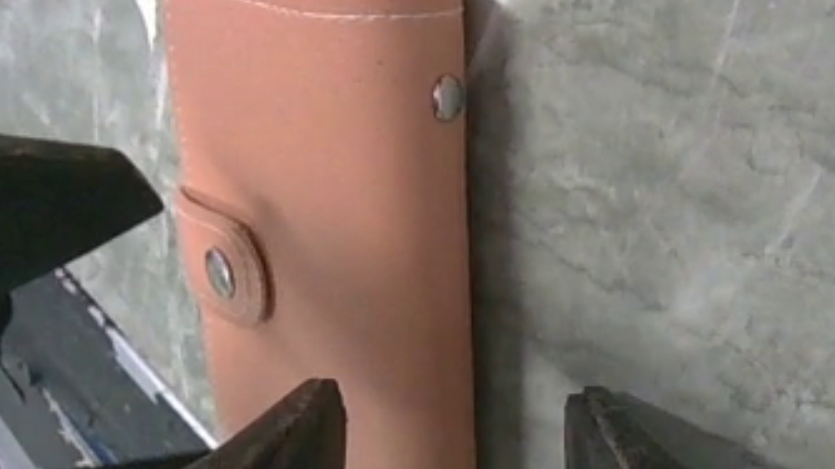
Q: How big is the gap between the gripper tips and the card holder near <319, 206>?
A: approximately 1.5 in
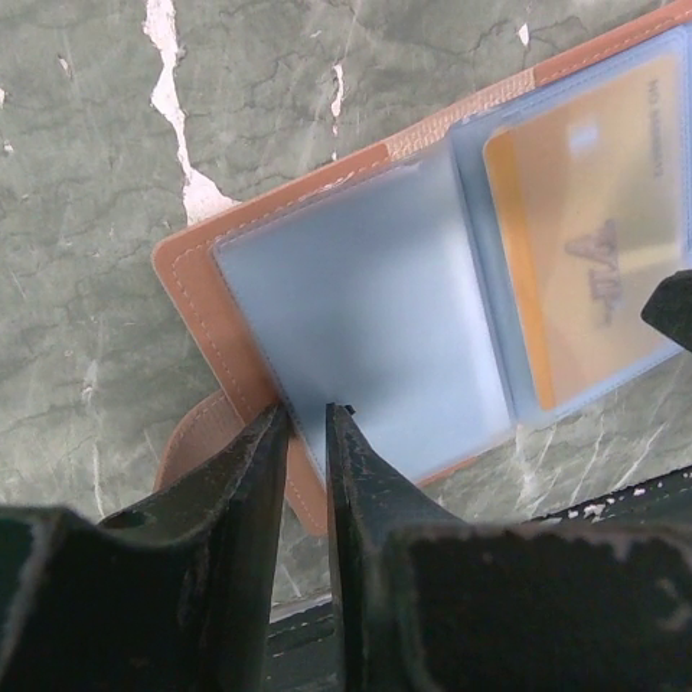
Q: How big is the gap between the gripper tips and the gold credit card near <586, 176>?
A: approximately 3.6 in
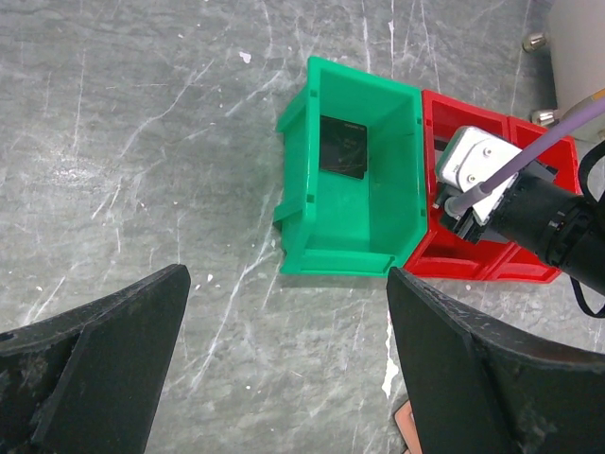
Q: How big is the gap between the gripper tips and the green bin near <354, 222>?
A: approximately 9.9 in
